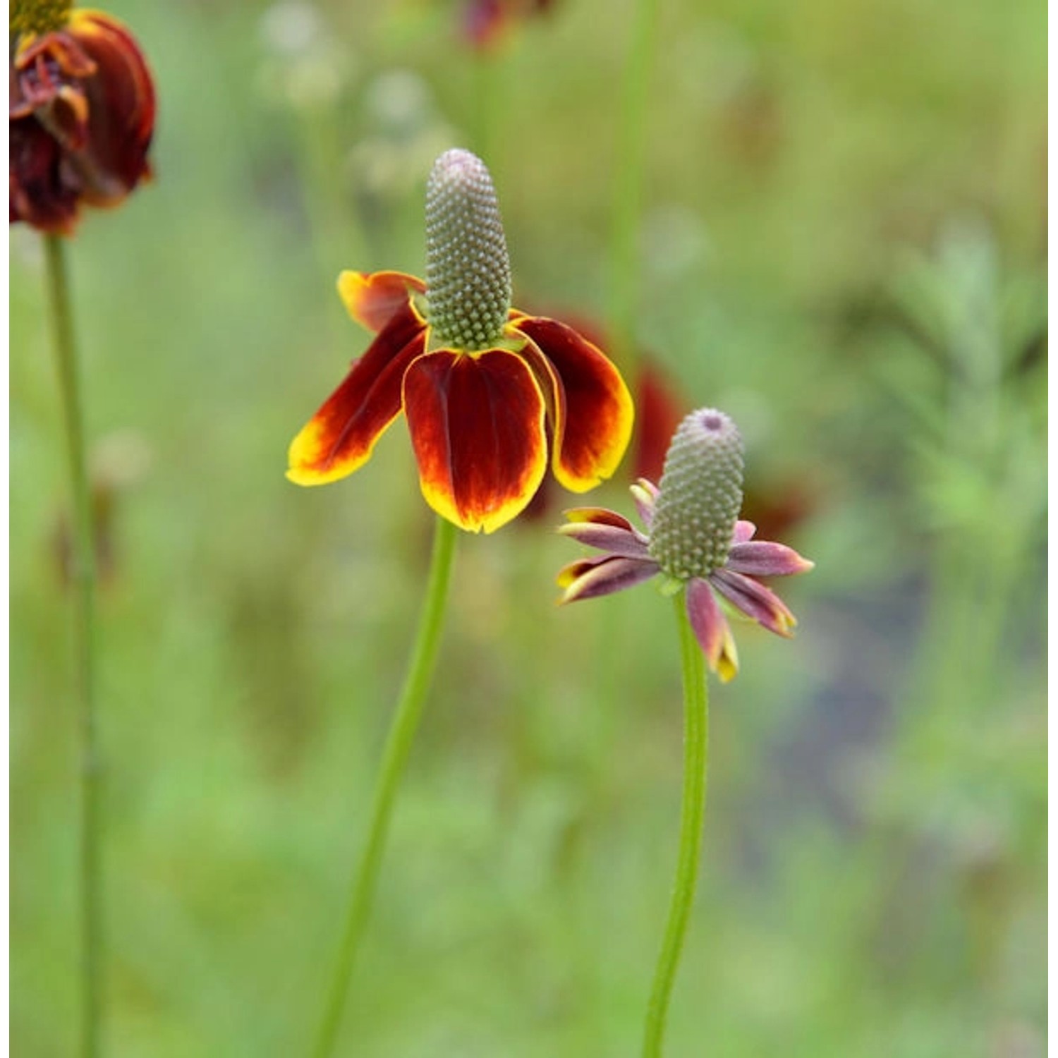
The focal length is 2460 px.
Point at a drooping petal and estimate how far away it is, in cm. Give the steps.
Pixel: (112, 108)
Endpoints: (108, 15), (118, 201)
Apparent span = √((118 - 108)² + (201 - 15)²) = 186 px
True span ≈ 2.6 cm
Distance = focal length × true span / apparent span = 2460 × 2.6 / 186 = 34.4 cm
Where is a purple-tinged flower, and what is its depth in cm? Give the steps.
Pixel: (690, 542)
Endpoints: (641, 478), (781, 635)
Apparent span = √((781 - 641)² + (635 - 478)²) = 210 px
True span ≈ 2.4 cm
Distance = focal length × true span / apparent span = 2460 × 2.4 / 210 = 28.1 cm
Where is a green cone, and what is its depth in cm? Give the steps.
Pixel: (465, 253)
Endpoints: (458, 149), (471, 348)
Apparent span = √((471 - 458)² + (348 - 149)²) = 199 px
True span ≈ 2.3 cm
Distance = focal length × true span / apparent span = 2460 × 2.3 / 199 = 28.4 cm
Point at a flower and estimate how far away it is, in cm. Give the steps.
Pixel: (467, 374)
Endpoints: (433, 168), (518, 511)
Apparent span = √((518 - 433)² + (511 - 168)²) = 353 px
True span ≈ 4.2 cm
Distance = focal length × true span / apparent span = 2460 × 4.2 / 353 = 29.3 cm
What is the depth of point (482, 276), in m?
0.289
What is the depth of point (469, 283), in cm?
29.0
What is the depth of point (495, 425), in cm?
29.1
